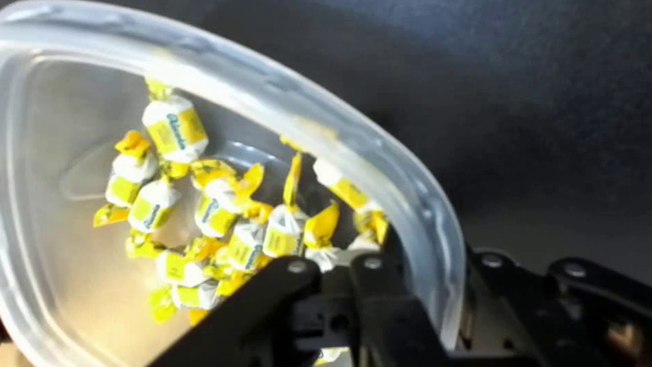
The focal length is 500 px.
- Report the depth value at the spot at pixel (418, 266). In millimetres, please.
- Around 137 mm.
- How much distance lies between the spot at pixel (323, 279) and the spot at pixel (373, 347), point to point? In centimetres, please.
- Around 3.7 cm.
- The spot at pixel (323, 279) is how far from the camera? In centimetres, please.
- Around 12.6 cm.
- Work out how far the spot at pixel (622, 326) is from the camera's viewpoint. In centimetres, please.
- Around 11.3 cm.
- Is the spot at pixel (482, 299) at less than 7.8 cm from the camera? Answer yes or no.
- No.
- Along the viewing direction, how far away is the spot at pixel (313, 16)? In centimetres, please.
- Around 17.8 cm.
